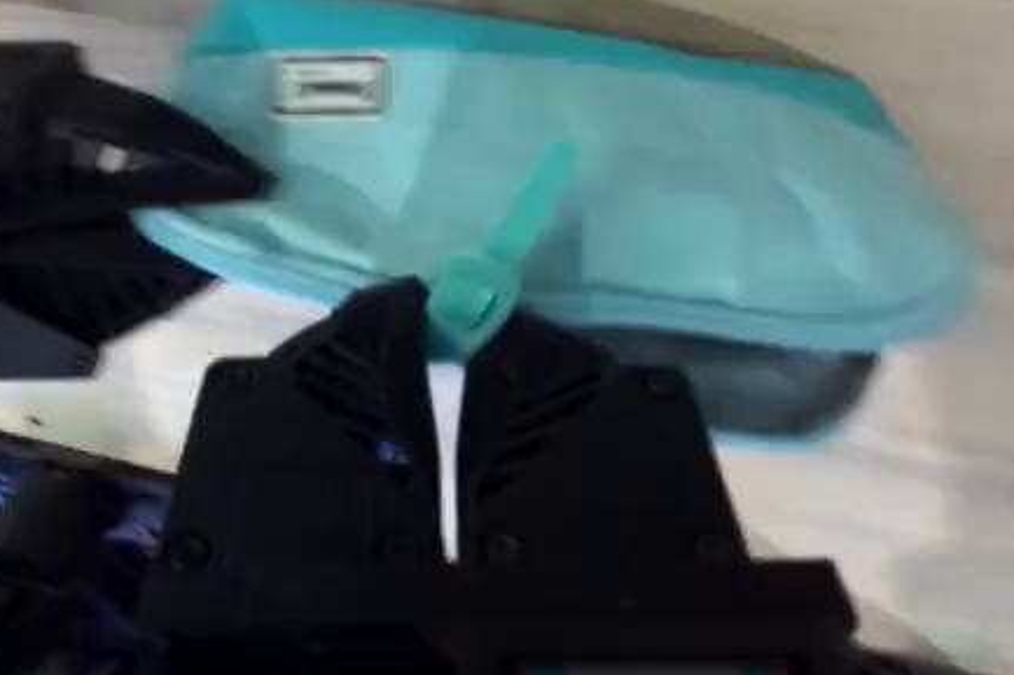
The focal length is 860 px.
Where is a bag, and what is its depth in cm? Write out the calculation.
Pixel: (711, 195)
Opposite edges: (177, 80), (963, 306)
Span in the image = √((963 - 177)² + (306 - 80)²) = 818 px
True span ≈ 22.6 cm
Distance from the camera = focal length · true span / span in the image = 860 · 22.6 / 818 = 23.8 cm
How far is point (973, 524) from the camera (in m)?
0.362
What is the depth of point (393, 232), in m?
0.217
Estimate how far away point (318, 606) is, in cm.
10.2
